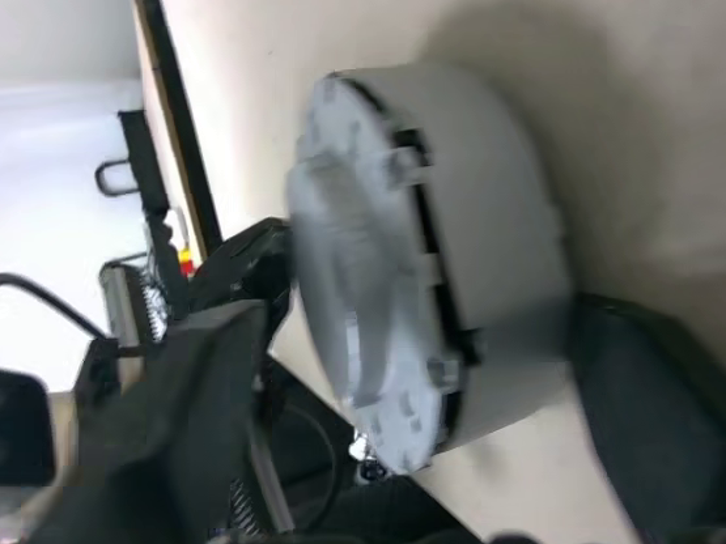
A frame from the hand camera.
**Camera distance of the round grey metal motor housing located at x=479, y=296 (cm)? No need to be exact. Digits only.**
9

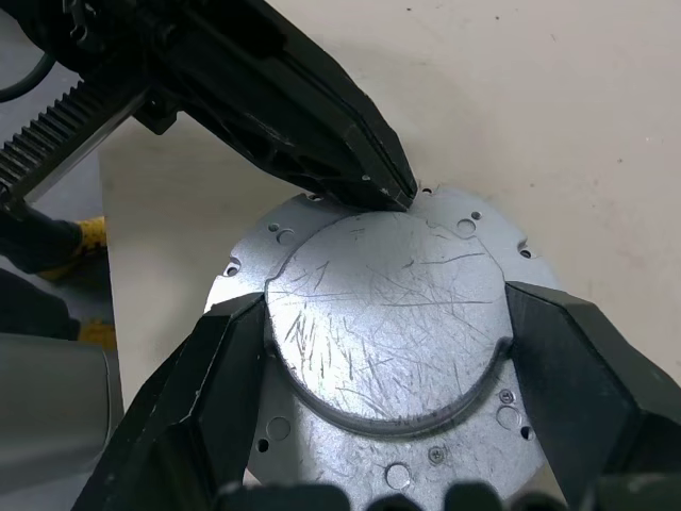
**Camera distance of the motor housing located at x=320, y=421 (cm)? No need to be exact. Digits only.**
9

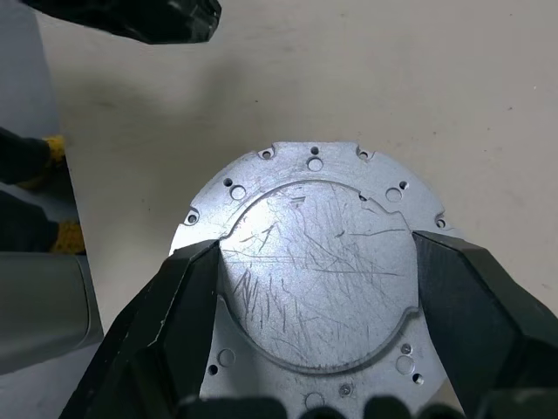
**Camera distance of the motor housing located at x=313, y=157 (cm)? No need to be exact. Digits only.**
11

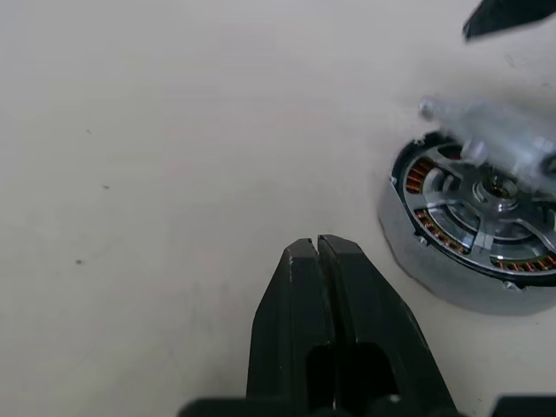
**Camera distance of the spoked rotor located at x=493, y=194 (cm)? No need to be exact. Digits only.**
15

